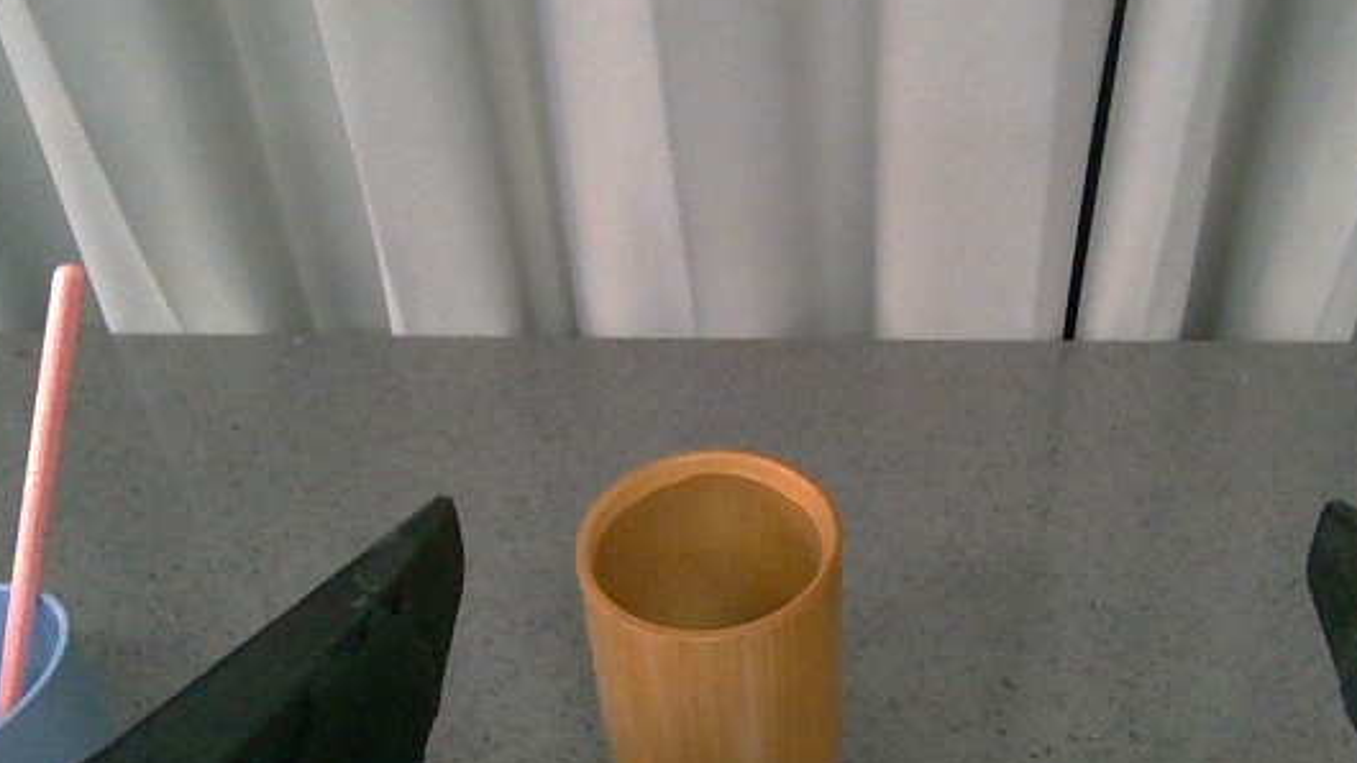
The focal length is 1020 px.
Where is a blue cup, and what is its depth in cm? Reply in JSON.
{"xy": [19, 759], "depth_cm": 29.2}
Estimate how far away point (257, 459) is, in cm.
54.8
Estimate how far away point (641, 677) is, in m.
0.29
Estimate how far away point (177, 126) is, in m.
0.59
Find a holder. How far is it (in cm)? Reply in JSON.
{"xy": [710, 669], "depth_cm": 28.1}
